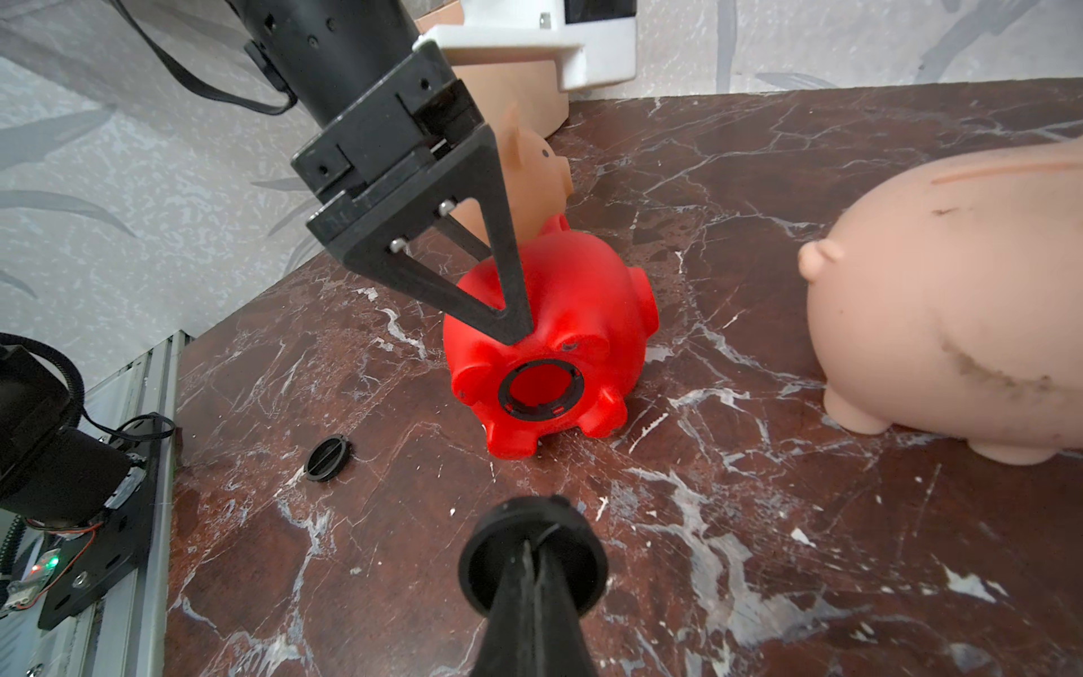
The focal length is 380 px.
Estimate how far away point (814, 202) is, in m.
0.295
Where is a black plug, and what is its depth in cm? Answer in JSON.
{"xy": [487, 560], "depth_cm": 9.2}
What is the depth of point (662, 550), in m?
0.178
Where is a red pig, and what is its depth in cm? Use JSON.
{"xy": [550, 328], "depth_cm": 17.7}
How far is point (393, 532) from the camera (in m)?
0.232
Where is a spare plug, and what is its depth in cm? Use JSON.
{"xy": [328, 457], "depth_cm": 28.7}
